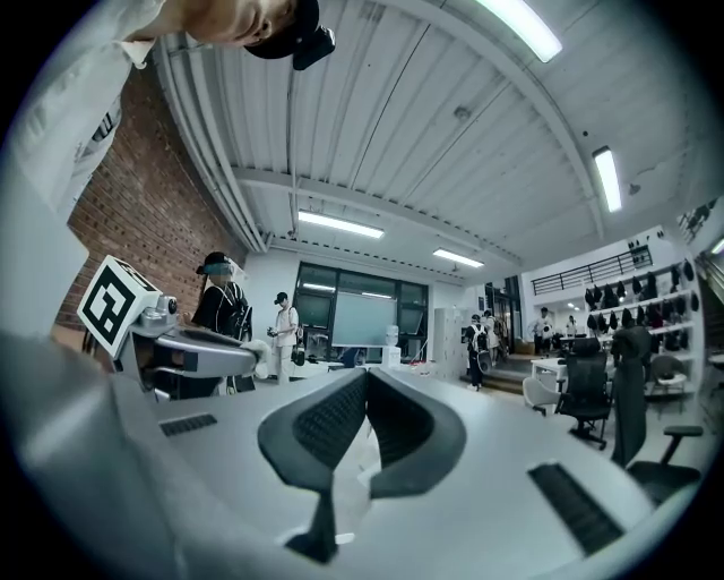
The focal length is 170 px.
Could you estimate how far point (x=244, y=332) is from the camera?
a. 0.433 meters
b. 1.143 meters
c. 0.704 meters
b. 1.143 meters
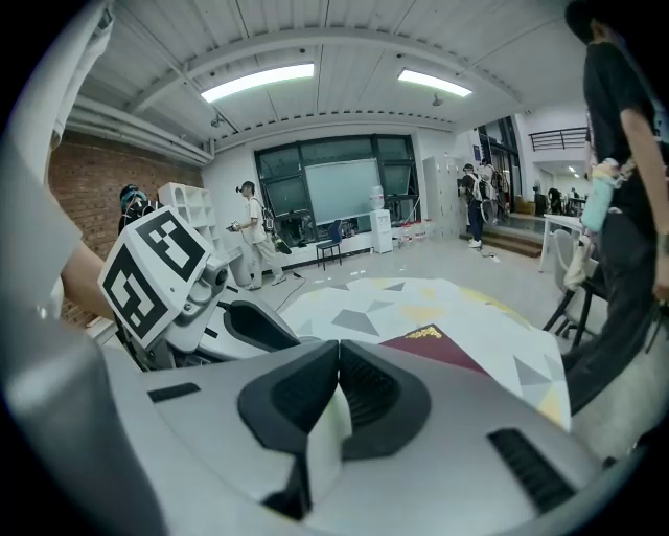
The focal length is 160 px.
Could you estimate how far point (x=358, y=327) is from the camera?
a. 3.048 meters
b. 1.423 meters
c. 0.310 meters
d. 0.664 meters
c. 0.310 meters
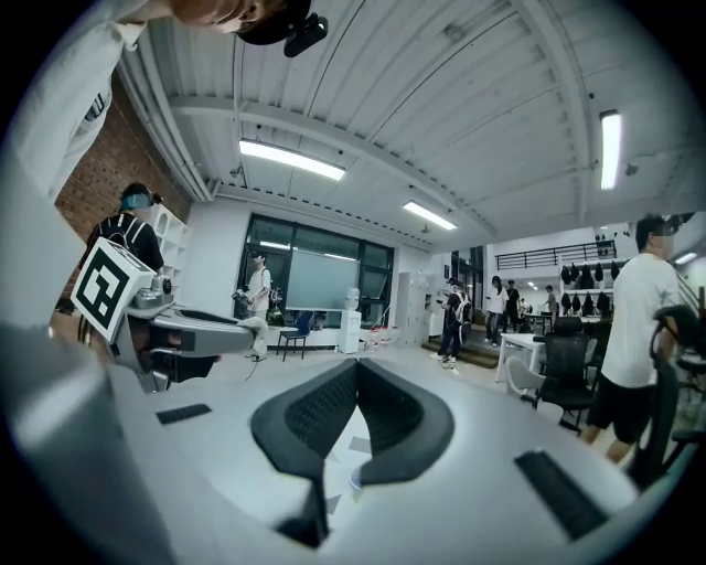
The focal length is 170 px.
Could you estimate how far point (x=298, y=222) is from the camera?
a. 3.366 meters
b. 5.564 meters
a. 3.366 meters
